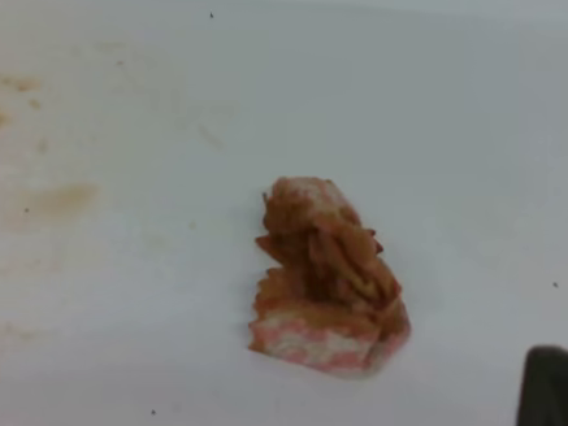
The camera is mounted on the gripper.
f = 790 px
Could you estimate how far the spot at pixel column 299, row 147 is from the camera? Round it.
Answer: The depth of the spot at pixel column 299, row 147 is 45 cm.
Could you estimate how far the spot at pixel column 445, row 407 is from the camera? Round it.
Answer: The depth of the spot at pixel column 445, row 407 is 32 cm.
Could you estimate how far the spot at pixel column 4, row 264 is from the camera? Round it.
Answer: The depth of the spot at pixel column 4, row 264 is 35 cm.
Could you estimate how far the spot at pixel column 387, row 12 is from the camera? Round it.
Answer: The depth of the spot at pixel column 387, row 12 is 60 cm.
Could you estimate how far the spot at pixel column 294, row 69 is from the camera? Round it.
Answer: The depth of the spot at pixel column 294, row 69 is 52 cm.
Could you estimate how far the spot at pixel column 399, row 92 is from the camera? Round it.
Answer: The depth of the spot at pixel column 399, row 92 is 51 cm.
